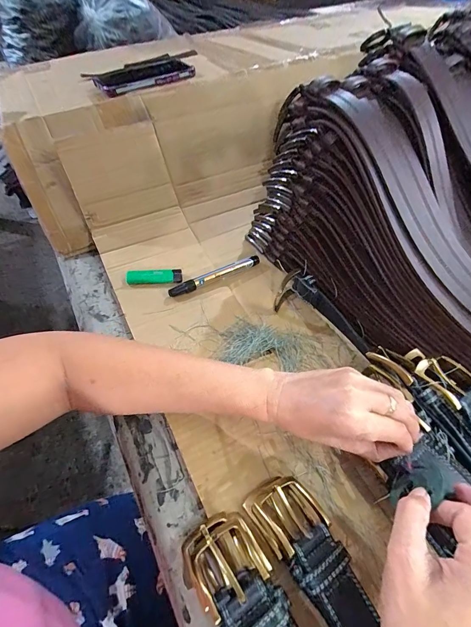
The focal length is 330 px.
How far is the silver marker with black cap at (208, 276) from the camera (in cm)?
47.4
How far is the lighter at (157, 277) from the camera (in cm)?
47.3
